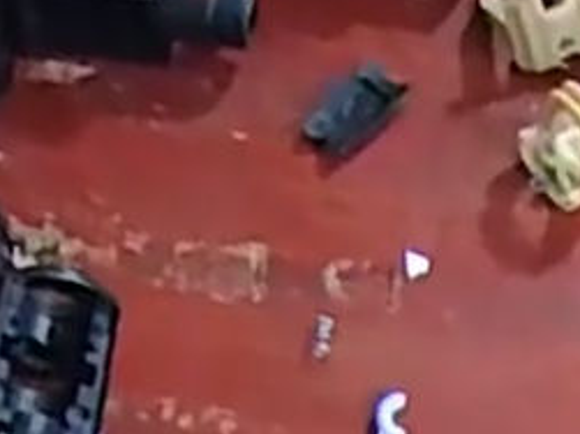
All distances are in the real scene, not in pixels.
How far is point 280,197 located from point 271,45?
42 millimetres

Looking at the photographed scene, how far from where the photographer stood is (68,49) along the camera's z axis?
38.3cm

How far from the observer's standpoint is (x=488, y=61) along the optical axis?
14.54 inches

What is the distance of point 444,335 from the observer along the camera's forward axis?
0.334 meters

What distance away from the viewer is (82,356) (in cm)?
33.0

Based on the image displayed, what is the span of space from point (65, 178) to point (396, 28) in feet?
0.275

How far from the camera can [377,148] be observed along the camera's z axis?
1.180 ft

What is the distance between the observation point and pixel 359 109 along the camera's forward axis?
1.190 feet

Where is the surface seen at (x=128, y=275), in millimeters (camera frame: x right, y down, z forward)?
(-35, 13, 353)

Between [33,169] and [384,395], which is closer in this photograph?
[384,395]

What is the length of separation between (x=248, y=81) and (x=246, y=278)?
51 mm

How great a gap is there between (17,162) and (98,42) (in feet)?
0.114

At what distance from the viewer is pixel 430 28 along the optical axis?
37.8cm

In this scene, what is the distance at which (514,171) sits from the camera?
1.159 ft

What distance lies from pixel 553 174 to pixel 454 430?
0.203ft

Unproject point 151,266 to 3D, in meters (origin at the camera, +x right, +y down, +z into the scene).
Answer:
(-0.030, 0.011, 0.353)

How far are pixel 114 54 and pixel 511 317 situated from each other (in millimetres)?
115

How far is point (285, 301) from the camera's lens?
0.345 metres

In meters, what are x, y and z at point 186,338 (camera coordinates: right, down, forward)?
(-0.022, 0.026, 0.345)
